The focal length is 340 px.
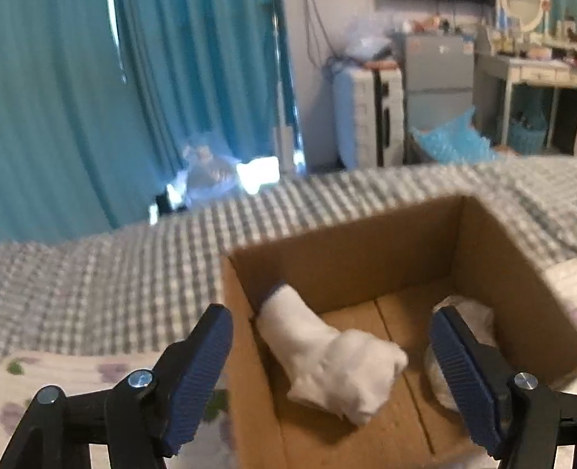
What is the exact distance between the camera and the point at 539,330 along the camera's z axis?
19.2 centimetres

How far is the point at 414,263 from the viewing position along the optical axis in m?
0.31

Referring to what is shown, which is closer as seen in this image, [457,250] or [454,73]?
[457,250]

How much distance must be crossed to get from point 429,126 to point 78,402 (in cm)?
179.5

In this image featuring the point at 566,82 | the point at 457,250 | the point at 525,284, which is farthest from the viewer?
the point at 566,82

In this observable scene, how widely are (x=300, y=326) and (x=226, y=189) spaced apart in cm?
122.6

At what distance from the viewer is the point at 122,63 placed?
1.58 meters

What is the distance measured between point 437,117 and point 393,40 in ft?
1.47

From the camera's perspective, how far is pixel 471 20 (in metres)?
1.54

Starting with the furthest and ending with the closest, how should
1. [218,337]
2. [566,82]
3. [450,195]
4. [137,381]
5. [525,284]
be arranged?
[566,82], [450,195], [525,284], [218,337], [137,381]

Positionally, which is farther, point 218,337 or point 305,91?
point 305,91

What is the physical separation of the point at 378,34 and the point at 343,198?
142.6 cm

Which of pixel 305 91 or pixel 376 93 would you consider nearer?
pixel 376 93

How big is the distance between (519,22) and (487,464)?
2.31 metres

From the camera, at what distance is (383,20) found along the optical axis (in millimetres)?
1508

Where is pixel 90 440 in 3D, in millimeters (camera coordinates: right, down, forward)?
(-53, 53, 66)

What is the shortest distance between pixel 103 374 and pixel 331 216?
1.074 feet

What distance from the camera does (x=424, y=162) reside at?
4.794ft

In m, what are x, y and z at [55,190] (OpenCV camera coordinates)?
(-0.847, -0.146, 1.021)

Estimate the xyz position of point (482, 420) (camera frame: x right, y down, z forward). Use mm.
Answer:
(47, 48, 67)

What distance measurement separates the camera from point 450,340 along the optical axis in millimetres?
94

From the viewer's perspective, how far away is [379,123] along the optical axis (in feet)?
5.10

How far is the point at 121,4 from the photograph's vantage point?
1423 millimetres
